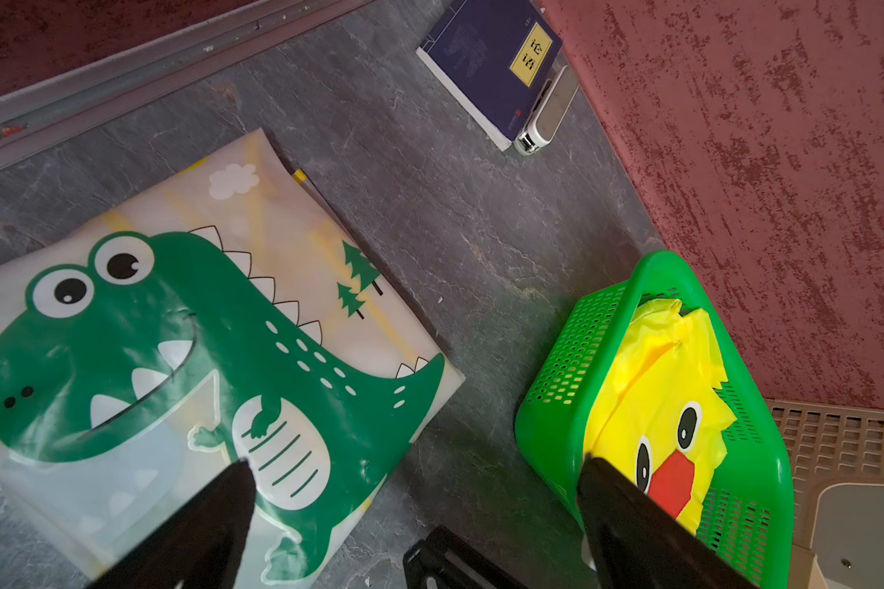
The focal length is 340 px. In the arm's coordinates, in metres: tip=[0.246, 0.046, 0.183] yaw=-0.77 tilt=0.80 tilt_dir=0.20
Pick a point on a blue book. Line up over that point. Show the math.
Blue book: at (489, 49)
Spot straight below the gripper: (311, 405)
Offset right in the picture ≈ 0.183 m
Offset up in the picture ≈ 0.335 m
Picture right, in the arm's axes = (cos(yaw), sin(yaw)) = (cos(-0.77), sin(-0.77)) = (0.718, -0.696)
Picture up, in the arm's axes = (-sin(yaw), cos(yaw)) = (0.696, 0.718)
Move = offset right · picture right + offset up · picture up = 0.183 · (0.718, -0.696) + 0.335 · (0.696, 0.718) = (0.365, 0.113) m
New position = tip + move = (0.246, 0.046) + (0.365, 0.113) = (0.611, 0.159) m
Distance to move = √(0.365² + 0.113²) = 0.382 m
Lined up before moving (within 0.02 m)? 0.382 ≥ 0.02, so no
